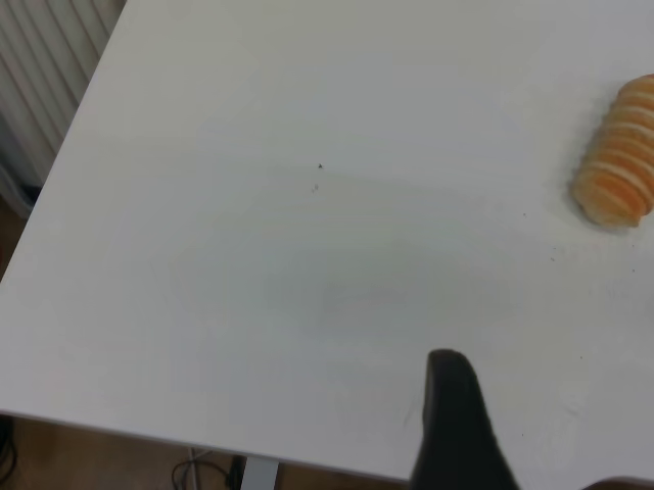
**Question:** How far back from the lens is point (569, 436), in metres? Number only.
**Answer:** 0.378

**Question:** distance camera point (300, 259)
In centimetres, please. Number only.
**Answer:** 44.7

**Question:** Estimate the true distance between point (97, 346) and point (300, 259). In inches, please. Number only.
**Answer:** 5.8

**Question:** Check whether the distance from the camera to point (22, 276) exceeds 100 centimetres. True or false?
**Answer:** false

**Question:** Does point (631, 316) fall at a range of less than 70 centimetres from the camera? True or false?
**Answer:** true

